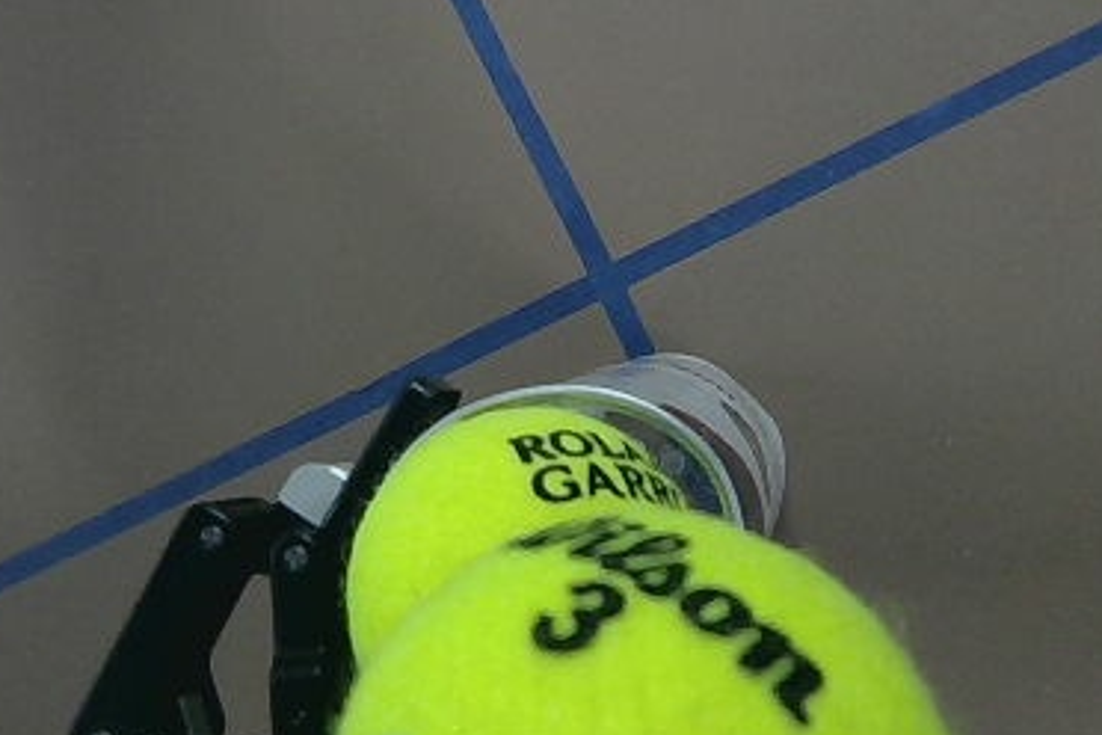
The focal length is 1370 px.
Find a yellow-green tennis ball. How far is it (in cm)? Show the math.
Pixel: (638, 700)
Opposite edges: (351, 699), (931, 699)
Apparent size = 931 - 351 = 580 px
Physical size: about 6.0 cm
Depth = focal length * physical size / apparent size = 1370 * 6.0 / 580 = 14.2 cm
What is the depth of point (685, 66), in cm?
47.9
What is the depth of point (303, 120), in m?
0.51
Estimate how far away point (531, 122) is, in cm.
49.1
